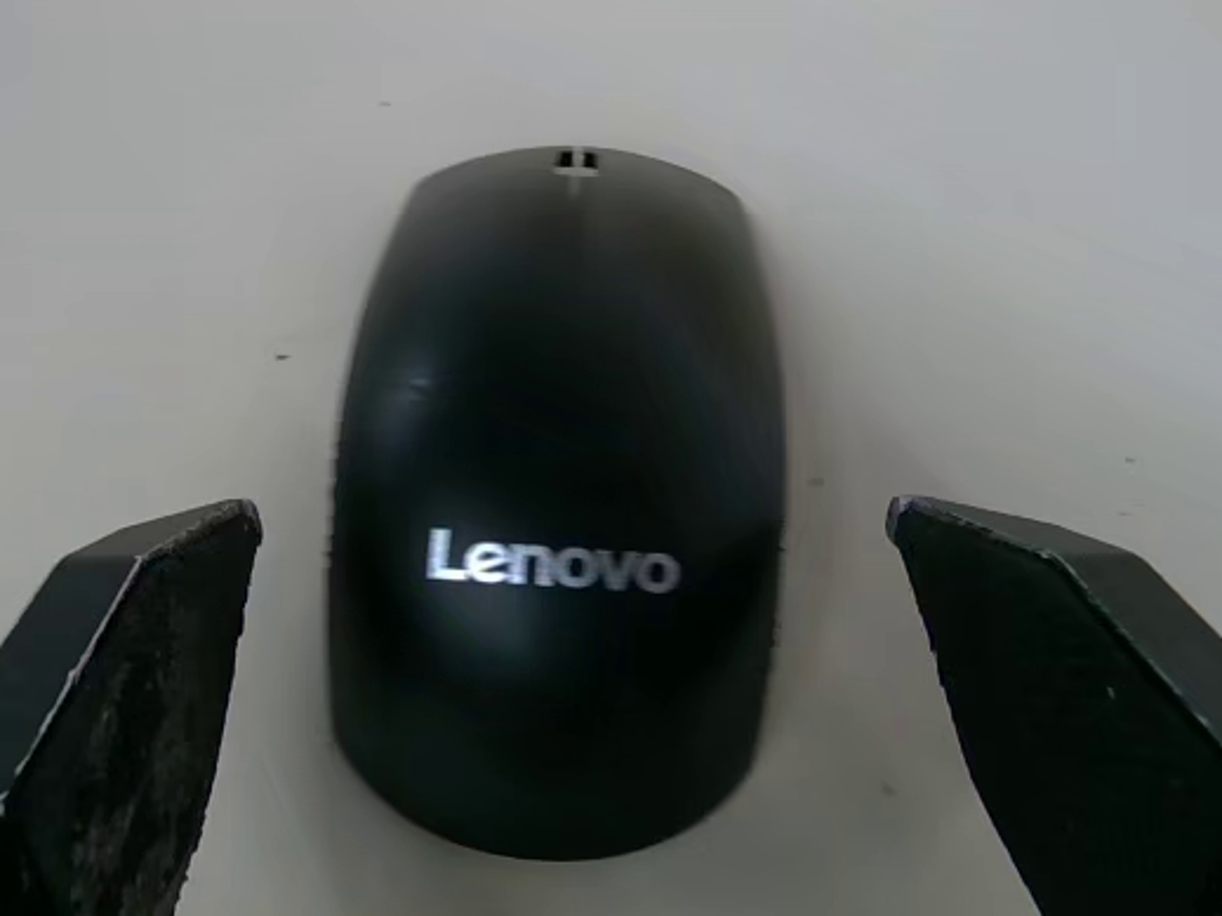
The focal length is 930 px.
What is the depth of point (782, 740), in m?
0.104
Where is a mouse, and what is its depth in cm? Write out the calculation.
Pixel: (556, 530)
Opposite edges: (332, 491), (783, 515)
Apparent size = sqrt((783 - 332)^2 + (515 - 491)^2) = 452 px
Real size ≈ 5.0 cm
Distance = focal length * real size / apparent size = 930 * 5.0 / 452 = 10.3 cm
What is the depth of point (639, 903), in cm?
9.7
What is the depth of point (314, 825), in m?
0.102
